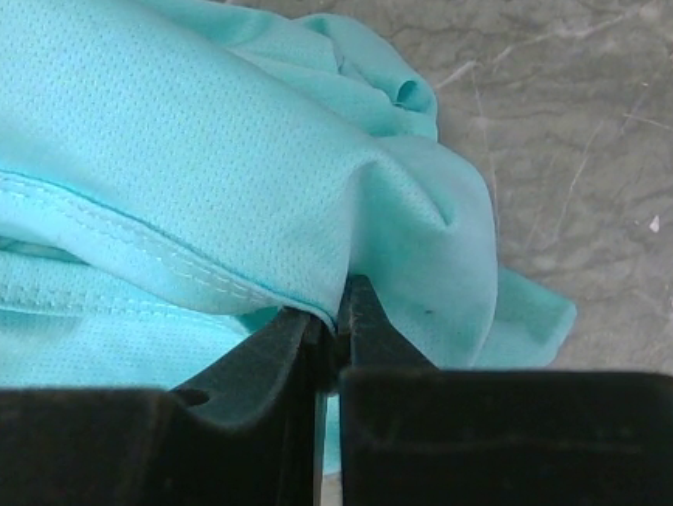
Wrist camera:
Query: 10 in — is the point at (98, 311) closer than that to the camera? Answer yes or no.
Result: yes
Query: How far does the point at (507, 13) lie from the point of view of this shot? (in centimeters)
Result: 21.1 cm
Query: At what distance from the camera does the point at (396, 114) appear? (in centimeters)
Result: 18.6 cm
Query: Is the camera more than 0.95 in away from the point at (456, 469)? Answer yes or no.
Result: yes
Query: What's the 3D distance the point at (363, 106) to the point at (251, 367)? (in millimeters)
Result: 110 mm
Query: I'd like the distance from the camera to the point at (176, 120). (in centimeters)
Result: 12.8 cm
